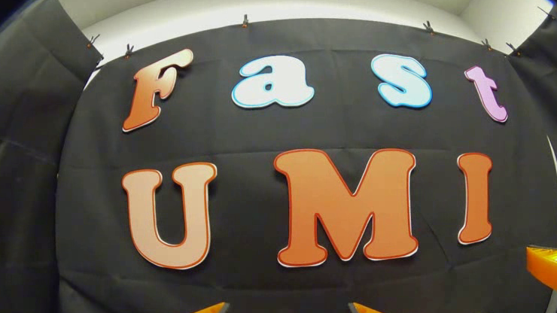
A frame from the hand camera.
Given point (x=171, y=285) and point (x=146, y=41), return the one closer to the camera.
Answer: point (x=171, y=285)
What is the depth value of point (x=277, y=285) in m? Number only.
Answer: 0.537
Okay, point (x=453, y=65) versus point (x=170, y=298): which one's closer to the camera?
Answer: point (x=170, y=298)
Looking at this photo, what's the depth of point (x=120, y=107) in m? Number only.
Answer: 0.744
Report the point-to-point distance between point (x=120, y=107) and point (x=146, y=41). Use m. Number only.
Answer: 0.414
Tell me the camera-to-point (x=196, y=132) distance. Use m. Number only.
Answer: 0.671
